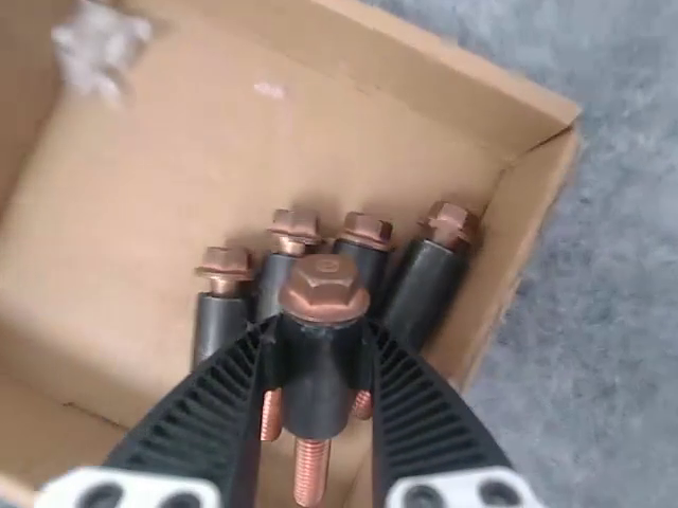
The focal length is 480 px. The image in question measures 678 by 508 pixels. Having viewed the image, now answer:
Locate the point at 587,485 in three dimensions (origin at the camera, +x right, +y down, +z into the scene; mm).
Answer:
(92, 86, 176)

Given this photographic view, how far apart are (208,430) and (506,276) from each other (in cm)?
9.9

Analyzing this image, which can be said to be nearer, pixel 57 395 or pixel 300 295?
pixel 300 295

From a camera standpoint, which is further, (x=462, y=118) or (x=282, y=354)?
(x=462, y=118)

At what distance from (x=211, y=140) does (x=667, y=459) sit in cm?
21.0

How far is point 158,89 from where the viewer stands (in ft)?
0.625

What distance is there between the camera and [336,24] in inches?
6.28

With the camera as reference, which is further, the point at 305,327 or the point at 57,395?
the point at 57,395

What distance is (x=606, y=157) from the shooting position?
191mm

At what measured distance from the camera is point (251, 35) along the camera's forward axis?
0.612 ft

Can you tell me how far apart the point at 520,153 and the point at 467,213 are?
0.114 feet

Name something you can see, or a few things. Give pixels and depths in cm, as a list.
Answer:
- small whitish scrap [99,44]: 18.5 cm

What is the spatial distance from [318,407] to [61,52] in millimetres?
165

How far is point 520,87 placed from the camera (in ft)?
0.501

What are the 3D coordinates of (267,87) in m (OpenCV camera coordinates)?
(-0.027, -0.065, 0.191)

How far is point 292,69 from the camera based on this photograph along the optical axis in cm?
19.1

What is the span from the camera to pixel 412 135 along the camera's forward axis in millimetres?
189

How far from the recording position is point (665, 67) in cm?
19.2
